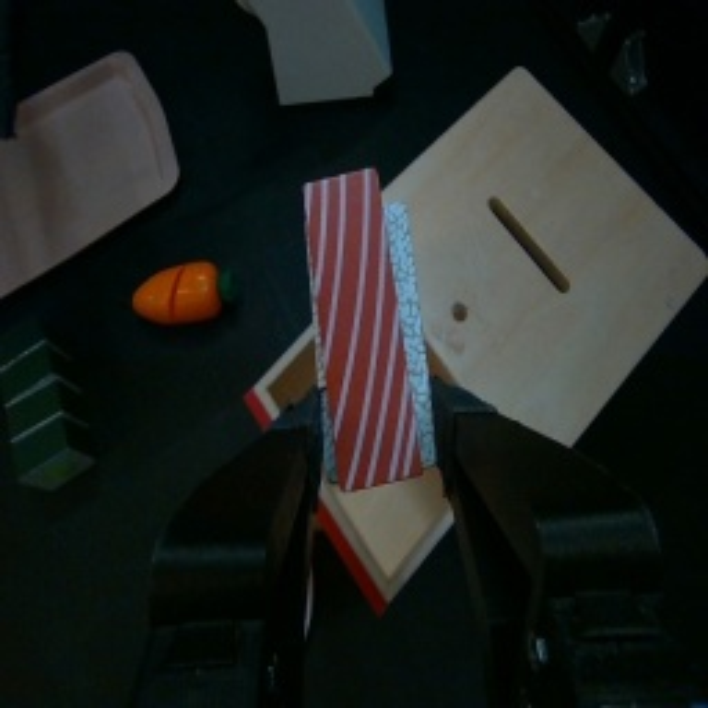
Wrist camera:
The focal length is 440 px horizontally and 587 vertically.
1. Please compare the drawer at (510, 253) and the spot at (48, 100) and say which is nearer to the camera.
The drawer at (510, 253).
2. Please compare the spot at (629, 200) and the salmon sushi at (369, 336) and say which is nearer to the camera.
The salmon sushi at (369, 336).
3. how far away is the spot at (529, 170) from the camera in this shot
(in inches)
It's 10.1 inches away.
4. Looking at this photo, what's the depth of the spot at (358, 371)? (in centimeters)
Roughly 12.8 centimeters from the viewpoint.
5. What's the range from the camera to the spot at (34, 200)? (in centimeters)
Close to 37.7 centimeters.
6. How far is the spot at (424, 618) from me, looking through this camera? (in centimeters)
Depth: 28.6 centimeters.
